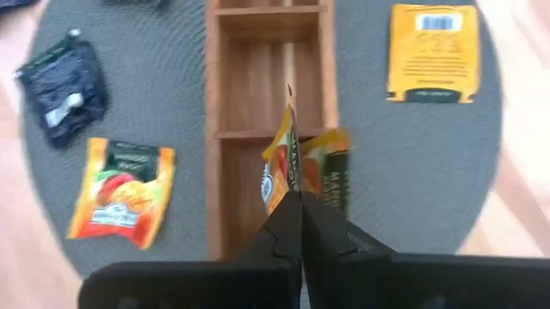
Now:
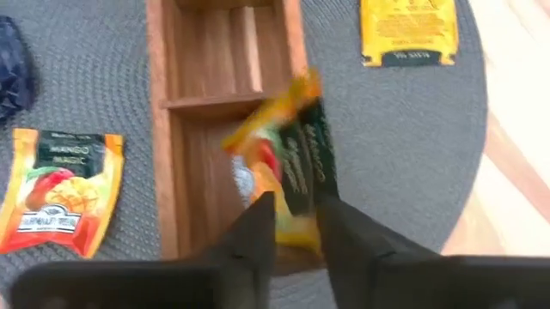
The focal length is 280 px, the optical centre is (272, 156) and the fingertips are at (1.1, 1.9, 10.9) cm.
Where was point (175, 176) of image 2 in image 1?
[221, 194]
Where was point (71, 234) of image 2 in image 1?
[131, 229]
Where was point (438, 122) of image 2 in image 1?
[453, 155]
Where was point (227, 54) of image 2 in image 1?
[267, 85]
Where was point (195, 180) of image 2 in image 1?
[233, 194]
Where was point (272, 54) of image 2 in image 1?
[307, 87]
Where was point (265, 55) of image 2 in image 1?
[300, 87]
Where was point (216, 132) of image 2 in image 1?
[254, 152]
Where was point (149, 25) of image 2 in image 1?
[207, 65]
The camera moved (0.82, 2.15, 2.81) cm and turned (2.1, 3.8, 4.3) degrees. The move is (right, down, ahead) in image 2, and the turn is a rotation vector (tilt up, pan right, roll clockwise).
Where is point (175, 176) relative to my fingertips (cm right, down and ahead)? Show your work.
Same point in image 1: (221, 194)
Lens distortion: small
Without the rotation = (221, 194) rotated by (-2.1, -3.8, -4.3) degrees = (205, 210)
Shift in y = 210 - 176 = 34 px
Pixels from centre = 210 - 156 = 54 px
Depth = (focal length × move down - pixels from centre × move ahead) / shift = (280 × 2.15 - 54 × 2.81) / 34 = (602 - 151.74) / 34 = 450.26 / 34 = 13.2 cm
Right of the camera = (x - centre x) × depth / focal length = (175 - 272) × 13.2 / 280 = -4.6 cm
Down from the camera = (y - centre y) × depth / focal length = (176 - 156) × 13.2 / 280 = 0.9 cm
From the fingertips = (right, down, depth) - fingertips = (-4.6, 0.9, 13.2) - (1.1, 1.9, 10.9) = (-5.7, -1.0, 2.3) cm
Between the fingers? no
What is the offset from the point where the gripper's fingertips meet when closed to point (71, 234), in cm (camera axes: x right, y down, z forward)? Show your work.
Same point in image 1: (131, 229)
Lens distortion: small
Without the rotation = (131, 229) rotated by (-2.1, -3.8, -4.3) degrees = (112, 255)
Shift in x = 112 - 71 = 41 px
Pixels from centre = 112 - 272 = -160 px
Depth = (focal length × move right - pixels from centre × move ahead) / shift = (280 × 0.82 - (-160) × 2.81) / 41 = (229.6 - (-449.6)) / 41 = 679.2 / 41 = 16.6 cm
Right of the camera ≈ -12.1 cm
Down from the camera ≈ 4.7 cm
From the fingertips = (right, down, depth) - fingertips = (-12.1, 4.7, 16.6) - (1.1, 1.9, 10.9) = (-13.2, 2.8, 5.7) cm
Between the fingers? no
